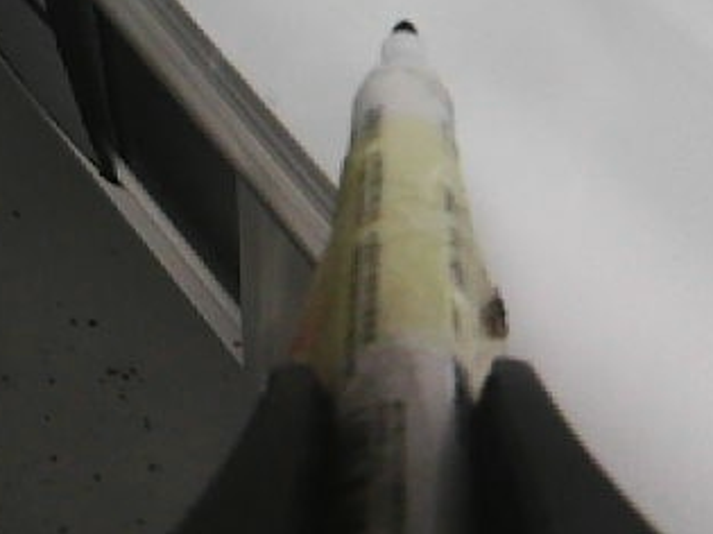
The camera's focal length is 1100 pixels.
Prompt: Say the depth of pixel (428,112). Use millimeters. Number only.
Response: 149

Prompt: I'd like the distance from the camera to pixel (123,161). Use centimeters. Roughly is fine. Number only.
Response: 70

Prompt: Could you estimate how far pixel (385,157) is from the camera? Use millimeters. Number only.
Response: 137

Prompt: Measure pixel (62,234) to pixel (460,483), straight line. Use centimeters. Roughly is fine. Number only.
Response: 110

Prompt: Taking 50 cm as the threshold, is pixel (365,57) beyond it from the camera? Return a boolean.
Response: false

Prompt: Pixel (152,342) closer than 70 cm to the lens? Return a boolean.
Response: false

